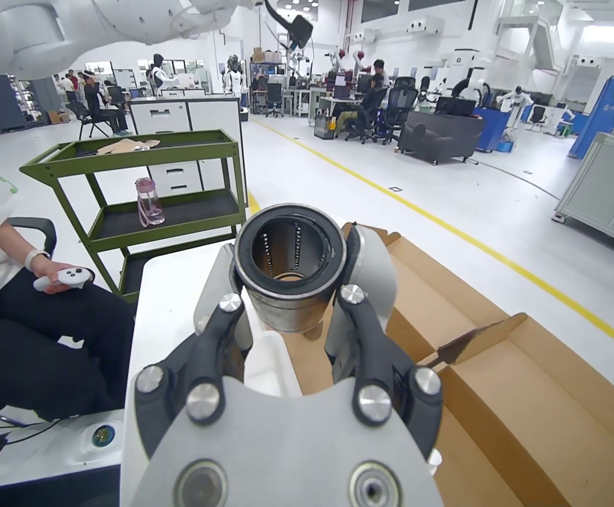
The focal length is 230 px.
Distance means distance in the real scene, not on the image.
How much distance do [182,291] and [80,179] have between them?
309.5 cm

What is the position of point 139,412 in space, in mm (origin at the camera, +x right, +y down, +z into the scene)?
(-43, 46, 58)

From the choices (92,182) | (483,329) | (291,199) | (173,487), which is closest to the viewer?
(173,487)

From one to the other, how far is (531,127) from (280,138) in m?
5.073

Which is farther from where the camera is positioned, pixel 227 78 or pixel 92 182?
pixel 227 78

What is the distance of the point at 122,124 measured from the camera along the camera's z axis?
156.10 inches

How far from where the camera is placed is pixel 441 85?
293.5 cm

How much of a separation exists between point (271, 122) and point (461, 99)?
12.779 ft

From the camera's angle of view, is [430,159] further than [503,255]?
Yes

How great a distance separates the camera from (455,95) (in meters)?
2.700

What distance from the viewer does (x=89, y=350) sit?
0.567m

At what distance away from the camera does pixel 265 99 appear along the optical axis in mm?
5370

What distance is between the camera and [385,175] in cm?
261.3

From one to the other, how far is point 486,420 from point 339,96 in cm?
445.8

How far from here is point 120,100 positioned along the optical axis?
13.930 feet

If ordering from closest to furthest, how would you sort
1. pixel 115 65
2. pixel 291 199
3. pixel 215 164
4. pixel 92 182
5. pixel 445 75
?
1. pixel 92 182
2. pixel 215 164
3. pixel 291 199
4. pixel 445 75
5. pixel 115 65

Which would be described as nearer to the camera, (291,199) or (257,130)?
(291,199)

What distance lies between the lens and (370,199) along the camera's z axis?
213.3 cm

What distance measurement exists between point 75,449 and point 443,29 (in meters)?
7.350

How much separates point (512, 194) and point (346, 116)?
268.4 cm

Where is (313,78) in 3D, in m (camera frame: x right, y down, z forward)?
(0.326, -3.643, 5.003)

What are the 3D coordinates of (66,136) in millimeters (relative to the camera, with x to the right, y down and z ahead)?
(-4020, -1834, 3691)

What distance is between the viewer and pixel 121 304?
678 mm
